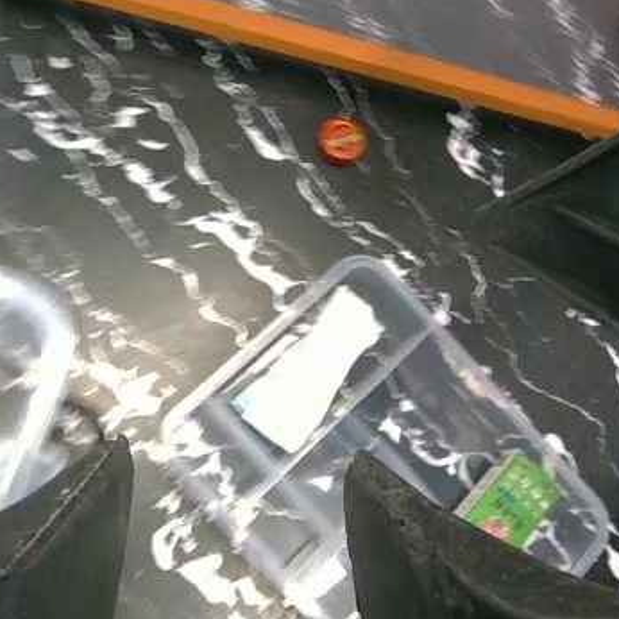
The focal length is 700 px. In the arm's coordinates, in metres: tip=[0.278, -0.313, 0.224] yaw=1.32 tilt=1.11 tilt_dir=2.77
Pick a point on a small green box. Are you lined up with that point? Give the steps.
Small green box: at (505, 494)
Spot straight below the gripper: (145, 502)
Error right in the image ~ 0.183 m
Error up in the image ~ 0.004 m
Image right, in the arm's axes = (cos(yaw), sin(yaw)) = (cos(1.32), sin(1.32)) = (0.248, 0.969)
Image up, in the arm's axes = (-sin(yaw), cos(yaw)) = (-0.969, 0.248)
Move = error right * image right + error up * image up = 0.183 * (0.248, 0.969) + 0.004 * (-0.969, 0.248) = (0.042, 0.178) m
Goal = tip + move = (0.278, -0.313) + (0.042, 0.178) = (0.320, -0.135) m
Length of the move = sqrt(0.042**2 + 0.178**2) = 0.183 m
Lined up (within 0.02 m)? 0.183 >= 0.02, so no
